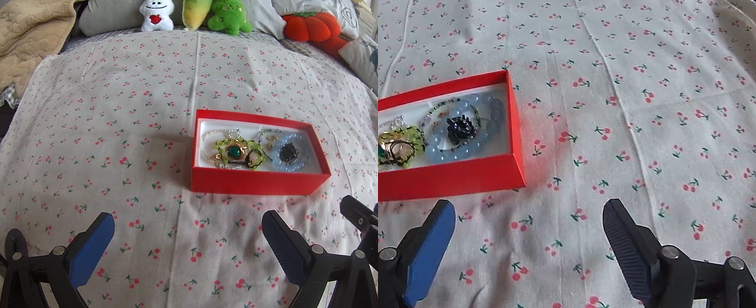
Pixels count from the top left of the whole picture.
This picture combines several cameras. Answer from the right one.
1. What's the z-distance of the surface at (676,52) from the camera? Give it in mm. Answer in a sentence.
In camera coordinates, the surface at (676,52) has a depth of 301 mm.
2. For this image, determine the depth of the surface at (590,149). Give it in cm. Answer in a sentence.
Along the camera's viewing axis, the surface at (590,149) is 23.2 cm out.
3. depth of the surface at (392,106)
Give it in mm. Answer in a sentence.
From where the picture was taken, the surface at (392,106) is about 215 mm away.
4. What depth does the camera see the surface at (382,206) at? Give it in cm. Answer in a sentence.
In this image, the depth of the surface at (382,206) is roughly 20.4 cm.
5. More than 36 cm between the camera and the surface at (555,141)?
no
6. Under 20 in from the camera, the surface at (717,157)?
yes
